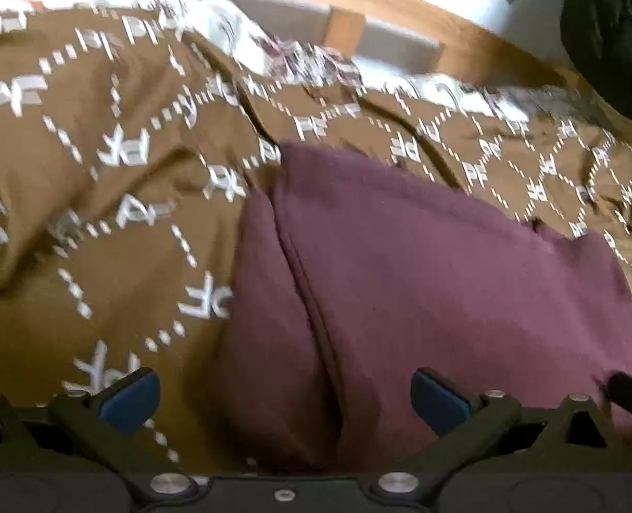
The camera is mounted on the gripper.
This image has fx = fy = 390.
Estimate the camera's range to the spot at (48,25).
Close to 6.1 in.

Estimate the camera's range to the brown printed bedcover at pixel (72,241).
Close to 6.1 in.

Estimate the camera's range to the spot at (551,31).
Close to 23.1 in.

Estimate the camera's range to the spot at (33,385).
Close to 4.2 in.

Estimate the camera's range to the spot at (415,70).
Close to 21.4 in.

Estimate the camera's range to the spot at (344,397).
Close to 6.3 in.

